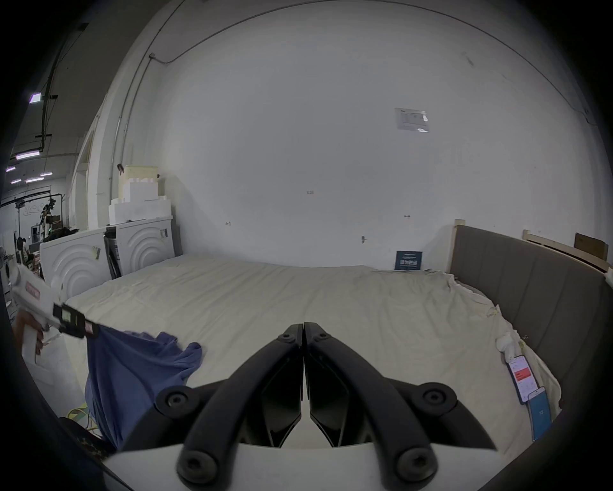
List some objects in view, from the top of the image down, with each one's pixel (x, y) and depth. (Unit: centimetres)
- dark blue sign: [405, 260], 104.3 cm
- beige bed sheet: [416, 327], 47.4 cm

